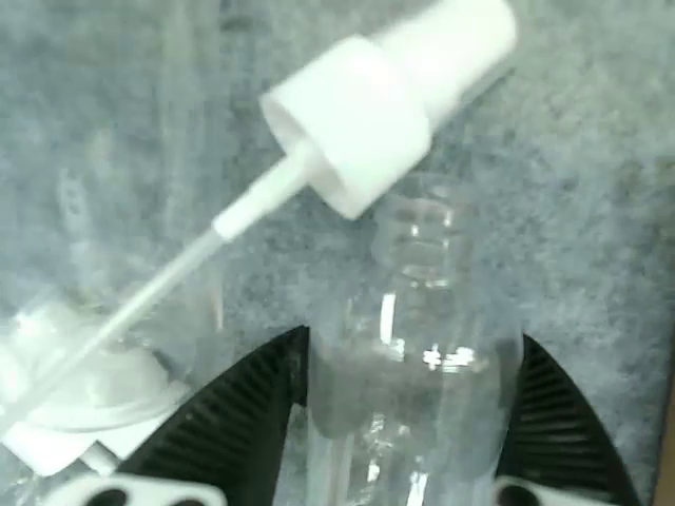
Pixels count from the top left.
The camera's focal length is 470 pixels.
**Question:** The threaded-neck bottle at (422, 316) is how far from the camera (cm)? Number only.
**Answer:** 10.3

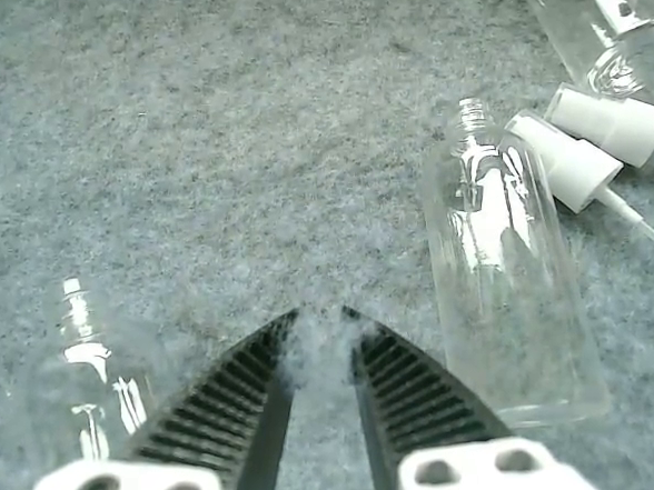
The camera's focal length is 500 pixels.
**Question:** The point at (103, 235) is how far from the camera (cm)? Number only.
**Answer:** 19.6

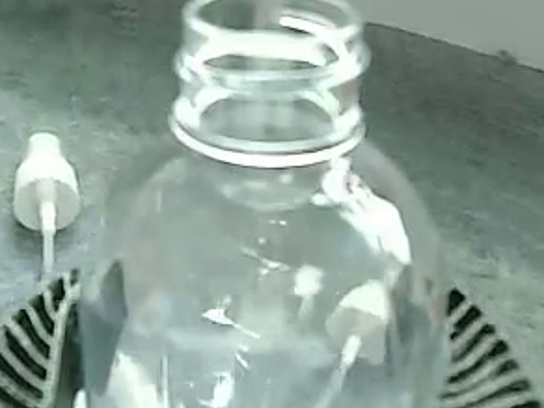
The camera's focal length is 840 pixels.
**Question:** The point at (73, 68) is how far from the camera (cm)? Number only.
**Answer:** 38.2

